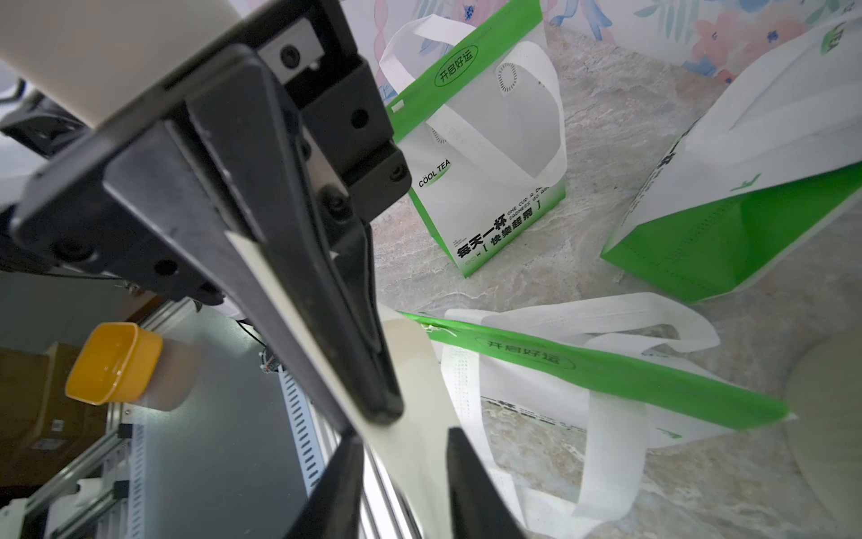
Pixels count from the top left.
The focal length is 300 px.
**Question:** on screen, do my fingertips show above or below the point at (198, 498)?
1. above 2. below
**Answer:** 1.

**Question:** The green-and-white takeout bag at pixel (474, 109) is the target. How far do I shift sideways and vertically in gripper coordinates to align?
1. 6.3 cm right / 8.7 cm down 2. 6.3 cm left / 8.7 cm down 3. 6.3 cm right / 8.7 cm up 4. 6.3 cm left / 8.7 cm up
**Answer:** 3.

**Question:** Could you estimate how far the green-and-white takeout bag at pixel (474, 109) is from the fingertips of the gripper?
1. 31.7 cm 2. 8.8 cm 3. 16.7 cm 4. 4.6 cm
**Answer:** 1.

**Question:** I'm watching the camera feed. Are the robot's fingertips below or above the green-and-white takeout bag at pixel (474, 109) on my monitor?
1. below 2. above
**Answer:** 1.

